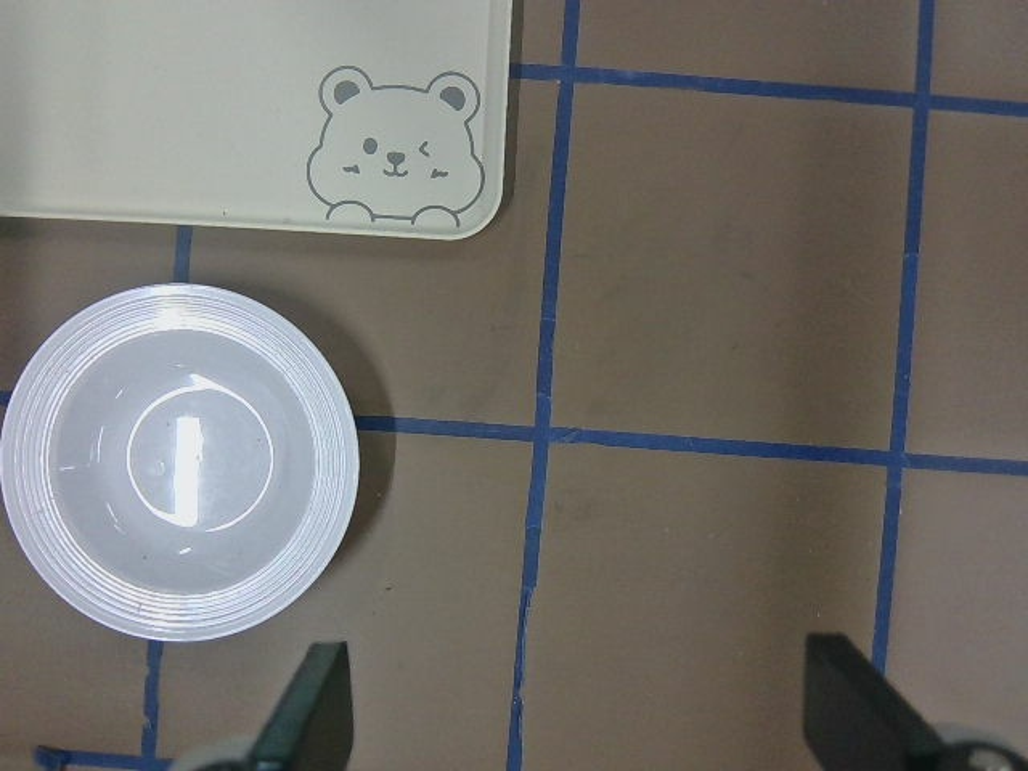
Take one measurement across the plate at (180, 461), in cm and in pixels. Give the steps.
Physical span ≈ 22.1 cm
Edge pixels: (179, 285), (179, 640)
Apparent span = 640 - 285 = 355 px
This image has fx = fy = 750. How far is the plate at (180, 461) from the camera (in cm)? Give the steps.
Depth = focal length × physical span / apparent span = 750 × 22.1 / 355 = 46.7 cm
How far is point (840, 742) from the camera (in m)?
0.130
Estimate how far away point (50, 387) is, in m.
0.464
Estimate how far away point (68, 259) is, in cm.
49.3
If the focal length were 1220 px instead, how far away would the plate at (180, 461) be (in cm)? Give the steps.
Depth = focal length × physical span / apparent span = 1220 × 22.1 / 355 = 75.9 cm
